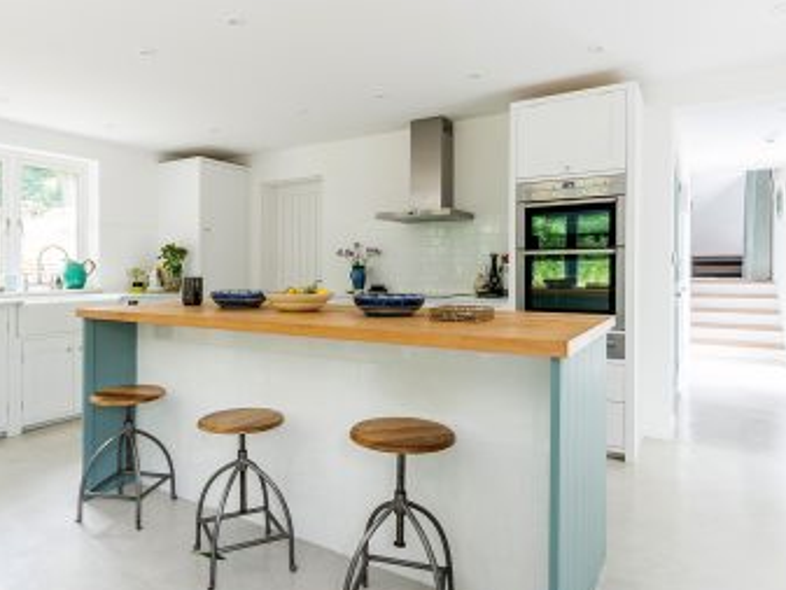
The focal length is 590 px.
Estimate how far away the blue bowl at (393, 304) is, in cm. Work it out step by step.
Opposite edges: (354, 303), (424, 303)
Actual span ≈ 26.1 cm
Span in pixels = 424 − 354 = 70 px
Distance from the camera = focal length × actual span / span in pixels = 590 × 26.1 / 70 = 220.0 cm
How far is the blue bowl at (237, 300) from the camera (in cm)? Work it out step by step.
Opposite edges: (210, 299), (266, 299)
Actual span ≈ 25.5 cm
Span in pixels = 266 − 210 = 56 px
Distance from the camera = focal length × actual span / span in pixels = 590 × 25.5 / 56 = 268.7 cm
